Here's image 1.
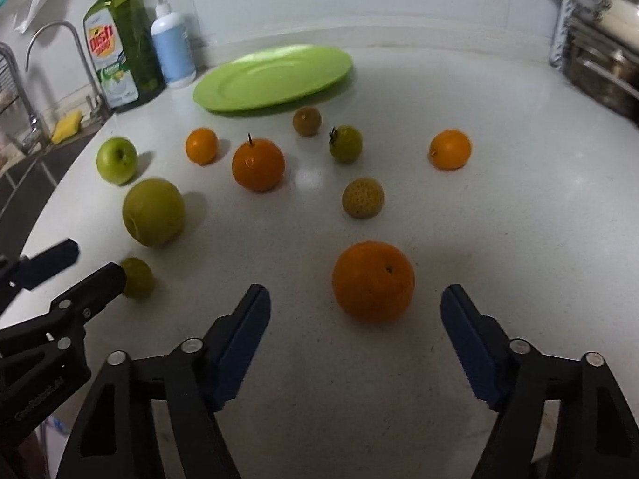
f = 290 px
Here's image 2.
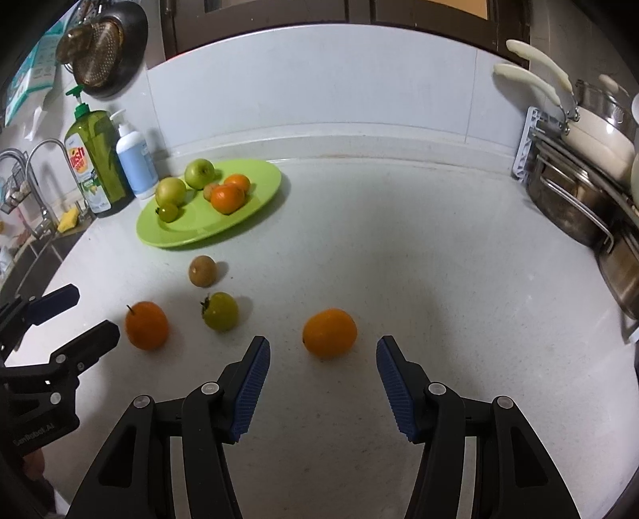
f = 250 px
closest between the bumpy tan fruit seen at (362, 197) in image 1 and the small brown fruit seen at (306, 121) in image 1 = the bumpy tan fruit
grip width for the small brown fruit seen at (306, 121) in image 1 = 2.7 cm
